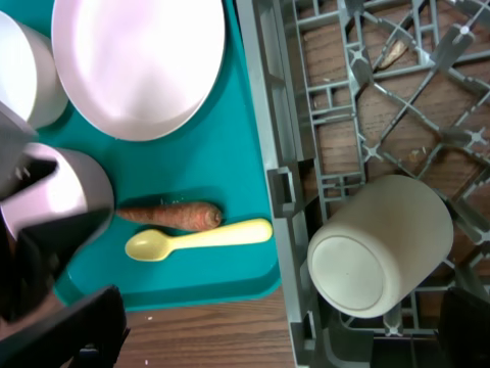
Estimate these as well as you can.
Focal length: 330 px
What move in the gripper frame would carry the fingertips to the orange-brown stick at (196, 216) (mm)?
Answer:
77 mm to the left, 80 mm down and 186 mm forward
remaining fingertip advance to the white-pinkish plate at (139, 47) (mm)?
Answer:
Approximately 268 mm
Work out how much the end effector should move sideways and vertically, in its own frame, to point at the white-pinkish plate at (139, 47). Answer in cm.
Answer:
13.8 cm to the left and 5.8 cm up
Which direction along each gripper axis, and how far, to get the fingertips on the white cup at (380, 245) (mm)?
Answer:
49 mm to the right, 26 mm down and 66 mm forward
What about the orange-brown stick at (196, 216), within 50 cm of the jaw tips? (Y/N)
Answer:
Y
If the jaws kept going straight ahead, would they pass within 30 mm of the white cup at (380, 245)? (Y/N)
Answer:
N
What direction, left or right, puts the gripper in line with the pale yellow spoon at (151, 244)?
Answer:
Left
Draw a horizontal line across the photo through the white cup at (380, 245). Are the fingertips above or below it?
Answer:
Below
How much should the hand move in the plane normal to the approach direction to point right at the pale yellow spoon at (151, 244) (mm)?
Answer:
132 mm to the left and 125 mm down
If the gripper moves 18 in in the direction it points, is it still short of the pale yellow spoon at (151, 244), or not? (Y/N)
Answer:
N
